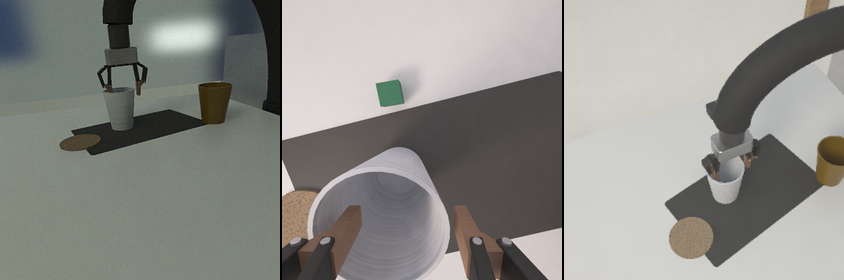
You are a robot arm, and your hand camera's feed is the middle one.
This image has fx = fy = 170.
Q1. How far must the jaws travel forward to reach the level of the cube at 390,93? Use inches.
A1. 2.6 inches

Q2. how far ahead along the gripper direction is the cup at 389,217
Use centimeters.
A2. 4.0 centimeters

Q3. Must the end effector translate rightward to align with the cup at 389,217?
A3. no

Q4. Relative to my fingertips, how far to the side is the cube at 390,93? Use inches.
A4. left: 0.8 inches

